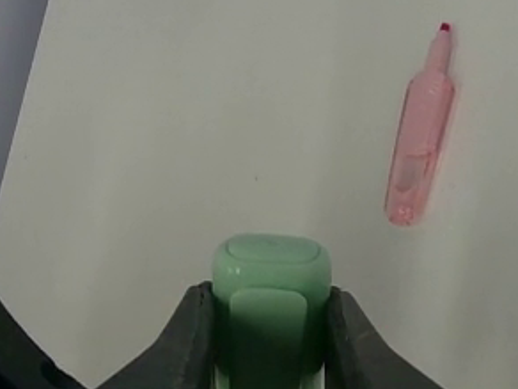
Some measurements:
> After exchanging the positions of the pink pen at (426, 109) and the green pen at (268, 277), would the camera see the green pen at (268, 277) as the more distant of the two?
yes
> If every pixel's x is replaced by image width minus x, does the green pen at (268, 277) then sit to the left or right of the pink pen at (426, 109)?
right
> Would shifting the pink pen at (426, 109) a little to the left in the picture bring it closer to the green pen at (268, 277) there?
yes
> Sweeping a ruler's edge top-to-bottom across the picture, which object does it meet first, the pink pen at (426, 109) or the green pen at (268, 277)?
the pink pen
